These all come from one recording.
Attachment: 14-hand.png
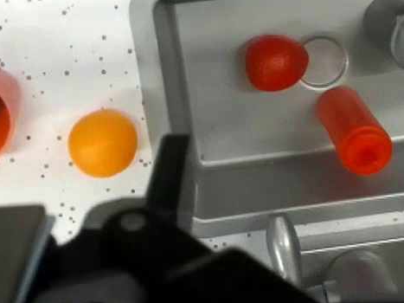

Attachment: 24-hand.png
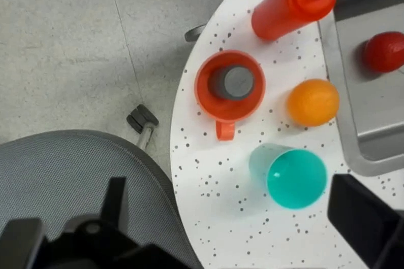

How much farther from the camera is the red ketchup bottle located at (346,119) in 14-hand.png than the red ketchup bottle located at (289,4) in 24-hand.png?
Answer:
156 millimeters
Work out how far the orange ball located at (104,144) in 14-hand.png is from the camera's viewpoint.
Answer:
378 millimeters
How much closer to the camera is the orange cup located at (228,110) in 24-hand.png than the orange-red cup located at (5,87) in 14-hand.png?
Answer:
65 millimeters
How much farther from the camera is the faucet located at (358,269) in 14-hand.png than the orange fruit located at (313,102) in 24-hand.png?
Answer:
101 millimeters
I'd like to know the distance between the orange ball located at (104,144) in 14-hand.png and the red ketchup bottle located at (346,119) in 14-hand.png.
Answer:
152 millimeters
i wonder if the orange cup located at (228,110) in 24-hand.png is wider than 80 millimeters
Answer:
No
